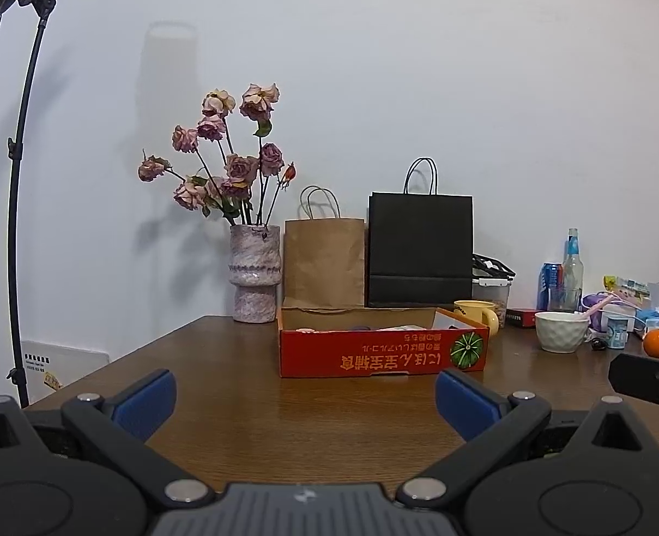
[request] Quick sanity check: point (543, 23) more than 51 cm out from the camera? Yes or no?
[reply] yes
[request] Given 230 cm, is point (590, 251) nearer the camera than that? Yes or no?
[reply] yes
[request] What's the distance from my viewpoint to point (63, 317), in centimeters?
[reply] 112.2
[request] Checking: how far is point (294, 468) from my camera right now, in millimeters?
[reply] 324
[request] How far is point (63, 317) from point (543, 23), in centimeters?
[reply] 183.3
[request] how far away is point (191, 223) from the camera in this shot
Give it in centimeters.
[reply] 108.8
